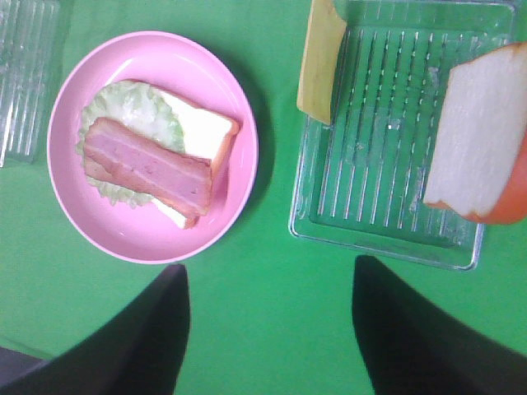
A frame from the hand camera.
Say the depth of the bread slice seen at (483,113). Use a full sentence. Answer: The depth at the bread slice seen at (483,113) is 24.4 cm.
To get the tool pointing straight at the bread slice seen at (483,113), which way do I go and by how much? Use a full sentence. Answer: Lining up the fingers on the bread slice seen at (483,113) means moving them 13.2 cm right and 2.3 cm up.
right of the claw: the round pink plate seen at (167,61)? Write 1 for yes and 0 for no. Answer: 0
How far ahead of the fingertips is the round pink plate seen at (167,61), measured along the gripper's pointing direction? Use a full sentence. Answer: The approach depth from the fingertips to the round pink plate seen at (167,61) is about 30.2 cm.
